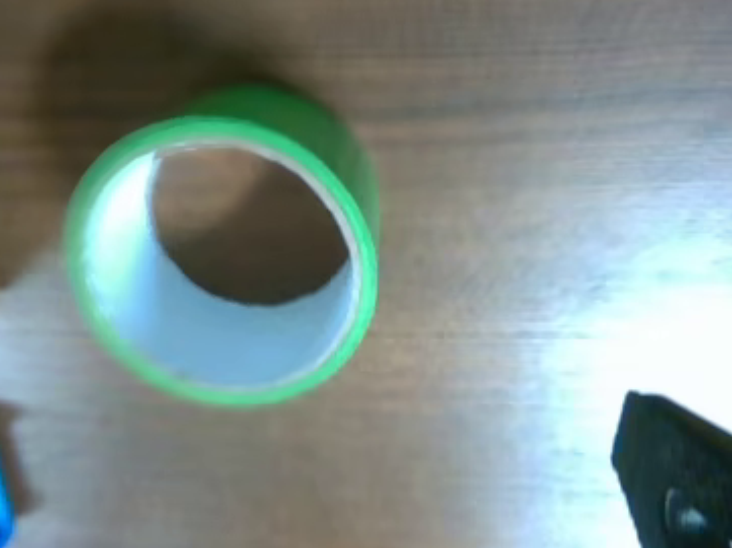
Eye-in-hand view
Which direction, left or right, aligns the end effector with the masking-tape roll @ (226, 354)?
left
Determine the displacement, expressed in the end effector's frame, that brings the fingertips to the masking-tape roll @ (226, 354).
left: 1.0 in, down: 2.5 in, forward: 3.7 in
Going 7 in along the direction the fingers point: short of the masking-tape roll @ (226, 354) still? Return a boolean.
false
